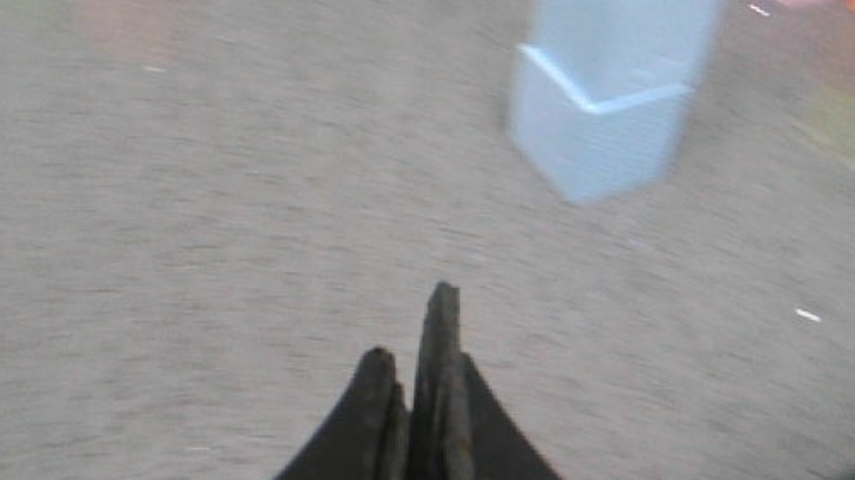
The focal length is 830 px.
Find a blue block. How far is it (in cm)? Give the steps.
Position in the image: (596, 148)
Endpoints: (511, 114), (672, 155)
Apparent size = √((672 − 511)² + (155 − 114)²) = 166 px
Real size ≈ 8.8 cm
Depth = focal length × real size / apparent size = 830 × 8.8 / 166 = 44.0 cm
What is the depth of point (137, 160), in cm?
43.2
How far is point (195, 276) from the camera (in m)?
0.377
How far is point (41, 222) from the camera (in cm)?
39.5
